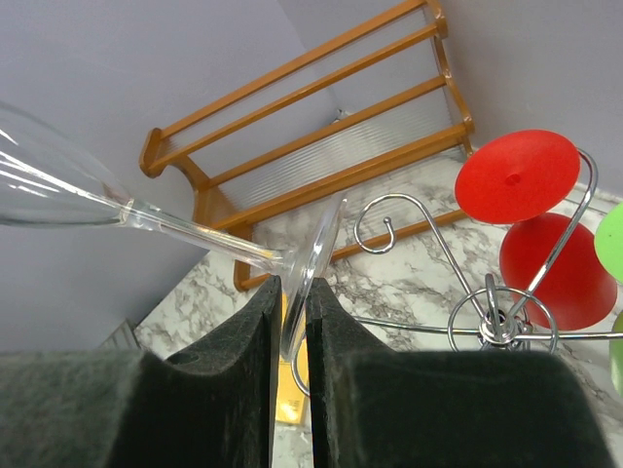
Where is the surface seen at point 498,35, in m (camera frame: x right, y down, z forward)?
(0.246, -0.264, 0.501)

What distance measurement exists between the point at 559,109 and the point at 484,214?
0.39 metres

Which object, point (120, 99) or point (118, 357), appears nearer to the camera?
point (118, 357)

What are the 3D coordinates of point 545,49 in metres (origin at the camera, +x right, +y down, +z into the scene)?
(0.287, -0.230, 0.468)

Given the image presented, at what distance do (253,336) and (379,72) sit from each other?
2.525 feet

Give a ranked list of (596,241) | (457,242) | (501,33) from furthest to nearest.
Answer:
(457,242)
(501,33)
(596,241)

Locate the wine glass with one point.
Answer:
(196, 235)

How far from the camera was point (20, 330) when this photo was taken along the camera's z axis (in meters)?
0.79

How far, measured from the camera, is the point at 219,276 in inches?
33.22

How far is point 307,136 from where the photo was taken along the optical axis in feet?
2.27

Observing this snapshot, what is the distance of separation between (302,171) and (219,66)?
28.2 centimetres

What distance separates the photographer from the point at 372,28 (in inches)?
21.26

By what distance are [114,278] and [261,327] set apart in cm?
87.8

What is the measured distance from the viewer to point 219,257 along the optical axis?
879 millimetres

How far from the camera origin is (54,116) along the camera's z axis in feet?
2.19

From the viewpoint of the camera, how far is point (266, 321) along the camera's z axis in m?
0.10

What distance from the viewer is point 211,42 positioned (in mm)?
766

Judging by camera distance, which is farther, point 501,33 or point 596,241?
point 501,33
